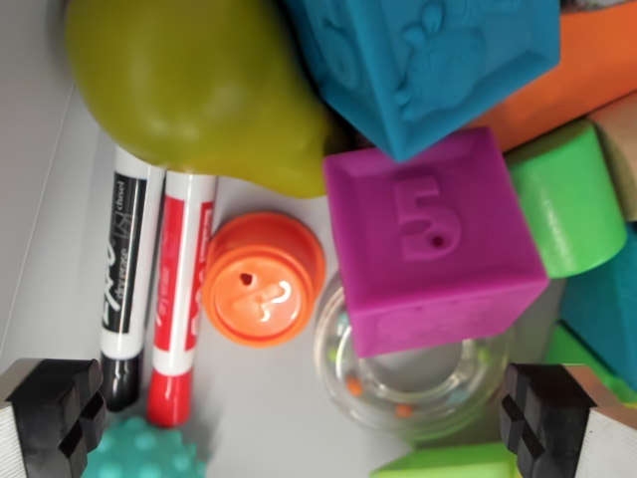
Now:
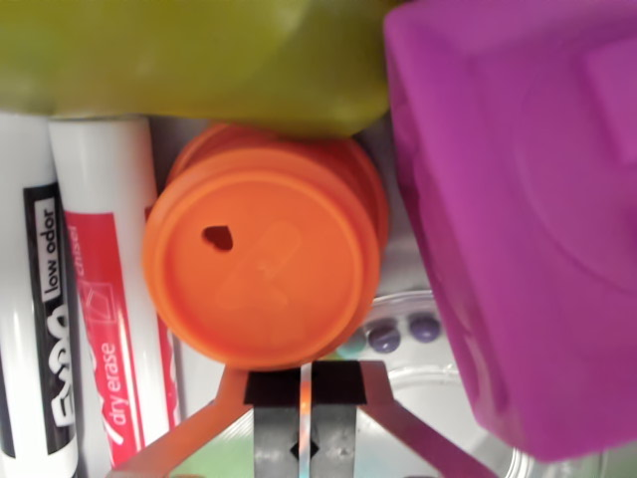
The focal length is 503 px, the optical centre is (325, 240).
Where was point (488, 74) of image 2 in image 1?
[360, 167]
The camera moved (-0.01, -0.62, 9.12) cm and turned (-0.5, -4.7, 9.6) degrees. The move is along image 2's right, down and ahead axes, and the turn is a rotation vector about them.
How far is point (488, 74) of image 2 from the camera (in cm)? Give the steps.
In image 1: (360, 167)
Lens distortion: small
Without the rotation = (360, 167) rotated by (0.5, 4.7, -9.6) degrees = (388, 154)
Shift in x = 388 - 488 = -100 px
Pixels from centre = 388 - 325 = 63 px
Depth = (focal length * move right - pixels from centre * move ahead) / shift = (503 * (-0.01) - 63 * 9.12) / (-100) = (-5.03 - 574.56) / (-100) = -579.59 / (-100) = 5.8 cm
